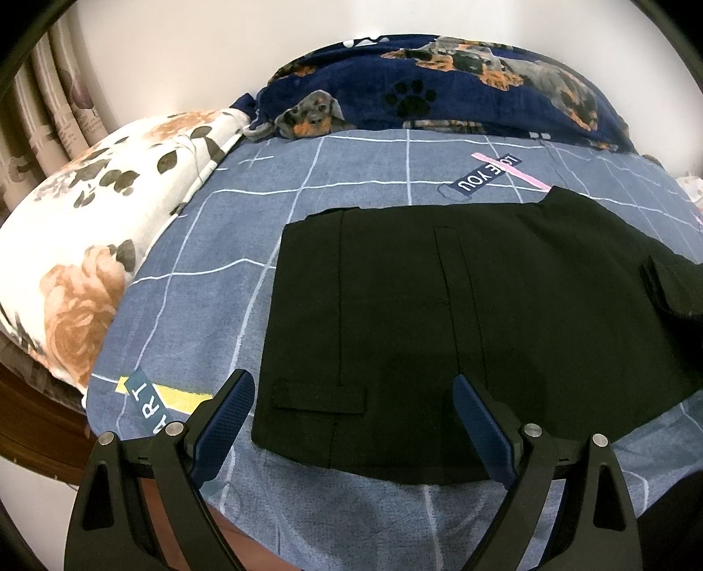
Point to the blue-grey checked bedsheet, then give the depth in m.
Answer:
[211, 245], 0.259 m

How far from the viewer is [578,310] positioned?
0.462 ft

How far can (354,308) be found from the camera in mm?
156

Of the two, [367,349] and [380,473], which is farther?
[367,349]

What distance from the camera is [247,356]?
0.551 feet

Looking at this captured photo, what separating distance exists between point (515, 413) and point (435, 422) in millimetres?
46

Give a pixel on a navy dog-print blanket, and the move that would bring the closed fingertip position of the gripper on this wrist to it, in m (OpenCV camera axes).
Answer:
(440, 84), offset (0.136, -0.364, 0.173)

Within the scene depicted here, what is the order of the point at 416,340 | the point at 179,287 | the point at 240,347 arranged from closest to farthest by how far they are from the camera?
the point at 416,340 < the point at 240,347 < the point at 179,287

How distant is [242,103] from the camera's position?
460mm

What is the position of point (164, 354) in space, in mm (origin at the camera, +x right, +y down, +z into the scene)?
(-165, 49, 192)

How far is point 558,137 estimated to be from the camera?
31.0 centimetres

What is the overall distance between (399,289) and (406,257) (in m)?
0.025

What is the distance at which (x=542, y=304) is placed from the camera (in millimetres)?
146

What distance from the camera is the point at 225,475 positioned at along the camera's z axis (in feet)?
0.405

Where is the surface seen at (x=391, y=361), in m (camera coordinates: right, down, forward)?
(0.021, 0.033, 0.139)

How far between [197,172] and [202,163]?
0.072 ft

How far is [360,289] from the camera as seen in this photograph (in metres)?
0.162

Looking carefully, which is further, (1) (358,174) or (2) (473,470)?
(1) (358,174)

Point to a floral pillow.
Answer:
[88, 245]

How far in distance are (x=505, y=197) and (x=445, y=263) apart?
156 millimetres
